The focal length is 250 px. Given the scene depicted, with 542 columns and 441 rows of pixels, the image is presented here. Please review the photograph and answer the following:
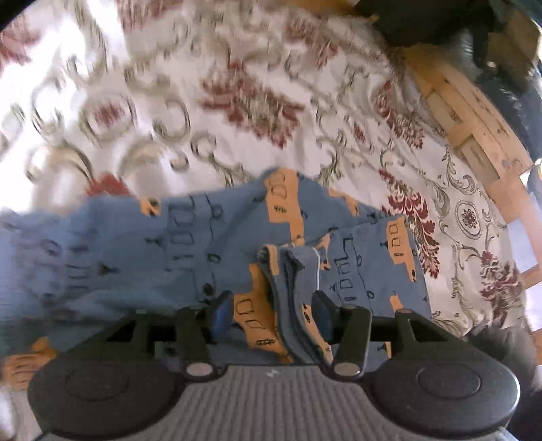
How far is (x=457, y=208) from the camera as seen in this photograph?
0.42 m

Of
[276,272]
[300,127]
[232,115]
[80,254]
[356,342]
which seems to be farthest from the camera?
[300,127]

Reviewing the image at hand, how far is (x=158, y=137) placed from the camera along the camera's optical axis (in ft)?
0.73

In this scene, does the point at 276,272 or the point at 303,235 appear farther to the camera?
the point at 303,235

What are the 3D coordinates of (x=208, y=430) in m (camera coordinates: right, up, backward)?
(-0.013, -0.041, -0.040)

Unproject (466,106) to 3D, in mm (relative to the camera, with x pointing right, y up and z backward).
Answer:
(569, 377, -498)

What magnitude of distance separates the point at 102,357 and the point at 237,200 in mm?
168

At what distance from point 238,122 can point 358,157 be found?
20.5 cm

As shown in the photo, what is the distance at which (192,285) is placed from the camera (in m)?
0.17

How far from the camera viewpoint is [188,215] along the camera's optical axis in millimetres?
178

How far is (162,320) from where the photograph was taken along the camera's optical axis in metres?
0.08

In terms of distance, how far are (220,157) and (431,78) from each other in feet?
2.50

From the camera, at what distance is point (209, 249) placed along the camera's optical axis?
184 millimetres

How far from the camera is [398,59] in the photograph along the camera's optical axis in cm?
58.6

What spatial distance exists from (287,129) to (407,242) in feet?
0.74

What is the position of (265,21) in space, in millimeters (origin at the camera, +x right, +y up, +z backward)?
(-16, 435, -376)

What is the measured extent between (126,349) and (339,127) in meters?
0.42

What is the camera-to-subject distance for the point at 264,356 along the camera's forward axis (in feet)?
0.55

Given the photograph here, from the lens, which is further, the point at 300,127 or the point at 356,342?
the point at 300,127

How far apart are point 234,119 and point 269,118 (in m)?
0.05

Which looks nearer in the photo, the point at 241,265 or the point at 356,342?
the point at 356,342

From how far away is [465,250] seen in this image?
1.291ft

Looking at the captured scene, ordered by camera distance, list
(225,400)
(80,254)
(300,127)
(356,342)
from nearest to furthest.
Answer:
1. (225,400)
2. (356,342)
3. (80,254)
4. (300,127)
